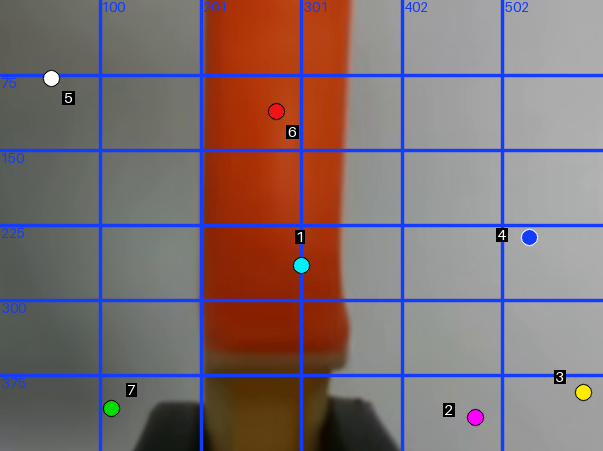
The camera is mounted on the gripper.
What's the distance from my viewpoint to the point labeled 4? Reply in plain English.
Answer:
Somewhere near 22.6 cm.
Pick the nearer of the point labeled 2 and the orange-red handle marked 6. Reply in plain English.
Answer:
That's the orange-red handle marked 6.
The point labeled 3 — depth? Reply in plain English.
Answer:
It's about 23.7 cm away.
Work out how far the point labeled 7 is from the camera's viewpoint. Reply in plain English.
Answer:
23.6 cm, roughly.
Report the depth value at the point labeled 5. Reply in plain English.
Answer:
It's roughly 21.3 cm from the lens.
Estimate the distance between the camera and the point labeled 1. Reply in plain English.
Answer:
It's 9.5 cm away.
